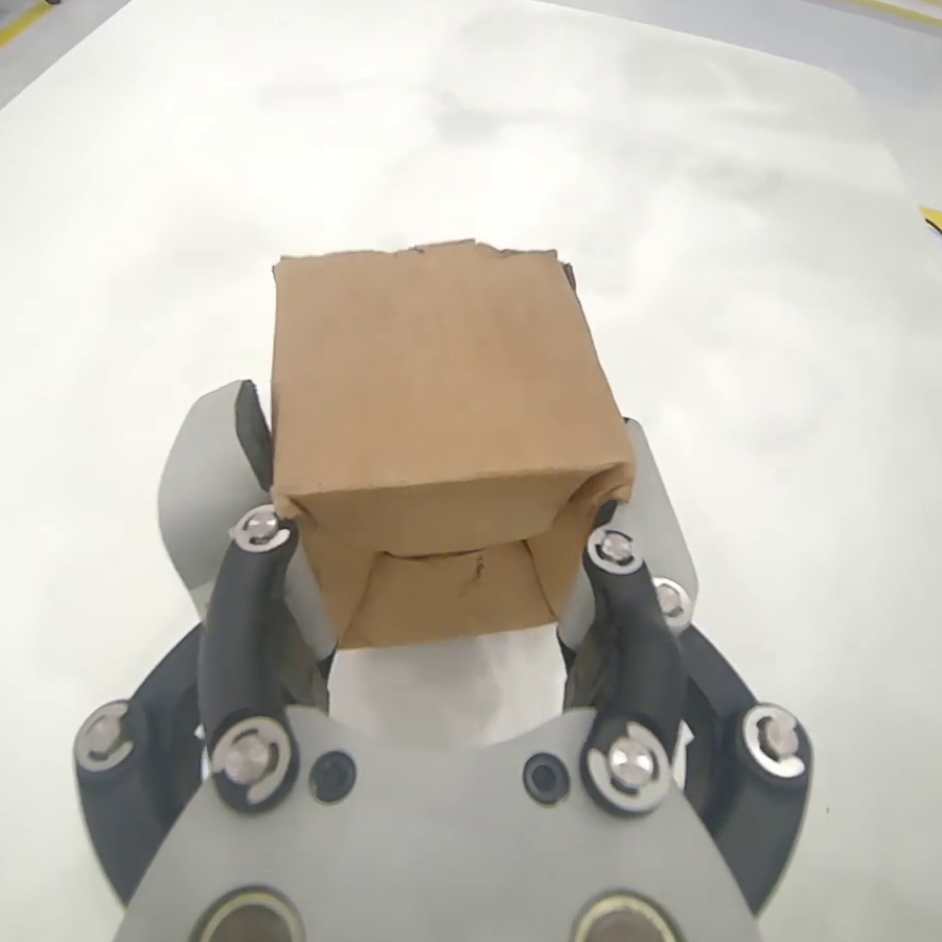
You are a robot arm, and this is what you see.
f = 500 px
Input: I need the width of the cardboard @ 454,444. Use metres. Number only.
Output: 0.071
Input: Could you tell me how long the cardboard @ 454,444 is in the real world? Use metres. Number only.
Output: 0.104
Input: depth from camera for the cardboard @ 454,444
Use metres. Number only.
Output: 0.099
